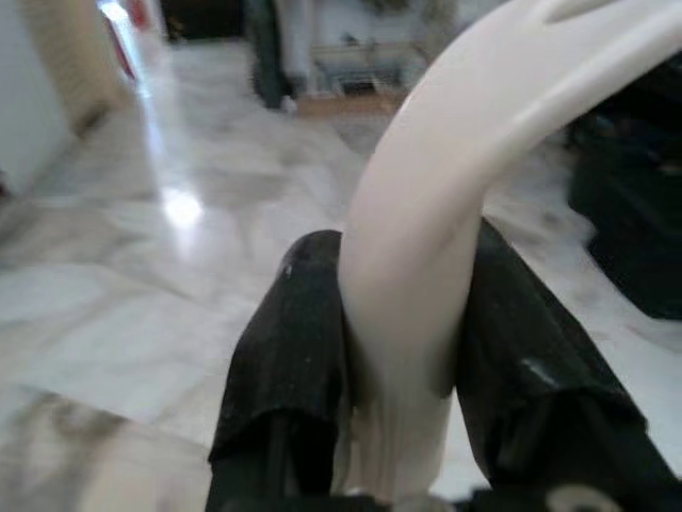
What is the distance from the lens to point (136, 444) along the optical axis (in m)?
0.875

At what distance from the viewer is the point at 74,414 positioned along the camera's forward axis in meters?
0.936

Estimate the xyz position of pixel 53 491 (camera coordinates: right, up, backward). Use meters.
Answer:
(-0.560, -0.468, -0.833)

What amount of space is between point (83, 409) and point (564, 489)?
43.46 inches

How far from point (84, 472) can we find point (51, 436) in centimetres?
12.8

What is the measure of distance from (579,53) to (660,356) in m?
1.160

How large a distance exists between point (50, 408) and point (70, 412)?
5.4 cm

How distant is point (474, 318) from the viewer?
6.6 centimetres

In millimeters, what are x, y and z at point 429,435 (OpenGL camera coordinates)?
(16, -36, -84)

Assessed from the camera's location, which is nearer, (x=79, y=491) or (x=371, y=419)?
(x=371, y=419)

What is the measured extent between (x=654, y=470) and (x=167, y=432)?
3.220 ft

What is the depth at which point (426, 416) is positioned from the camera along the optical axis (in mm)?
78

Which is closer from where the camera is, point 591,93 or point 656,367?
point 591,93

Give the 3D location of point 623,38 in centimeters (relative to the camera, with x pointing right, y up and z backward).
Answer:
(4.1, 3.1, -6.5)

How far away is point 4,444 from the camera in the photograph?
904 millimetres

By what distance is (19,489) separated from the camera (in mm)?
844

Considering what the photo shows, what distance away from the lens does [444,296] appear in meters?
0.061

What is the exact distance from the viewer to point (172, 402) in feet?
3.083

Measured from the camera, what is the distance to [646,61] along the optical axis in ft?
0.218

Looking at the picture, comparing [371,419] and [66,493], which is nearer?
[371,419]

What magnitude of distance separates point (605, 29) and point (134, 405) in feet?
3.520
